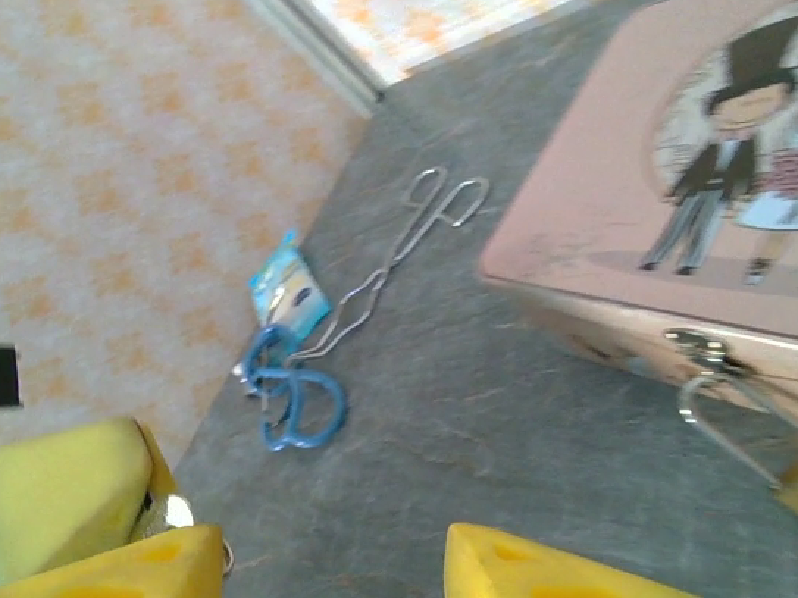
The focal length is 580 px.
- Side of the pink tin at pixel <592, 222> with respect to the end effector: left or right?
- right
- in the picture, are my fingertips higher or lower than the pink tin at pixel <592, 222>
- lower
